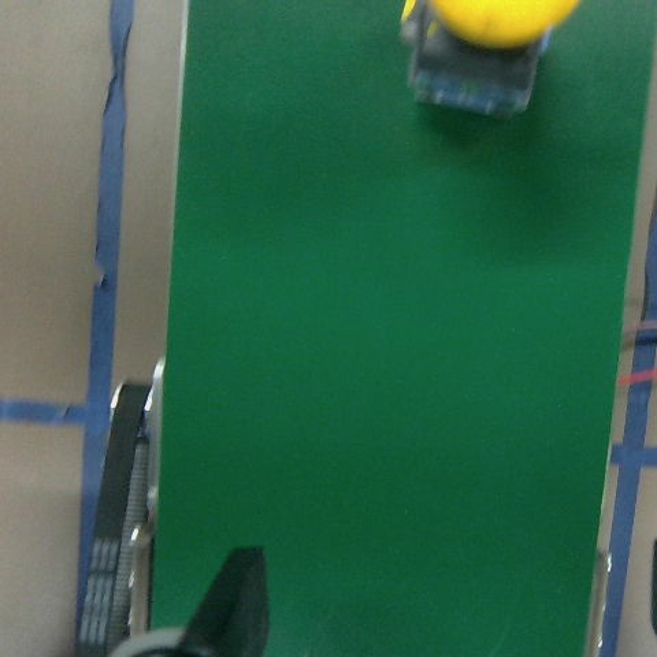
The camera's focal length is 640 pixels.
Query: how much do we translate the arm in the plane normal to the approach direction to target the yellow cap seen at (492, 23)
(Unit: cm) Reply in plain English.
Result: Roughly 1 centimeter right and 13 centimeters up.
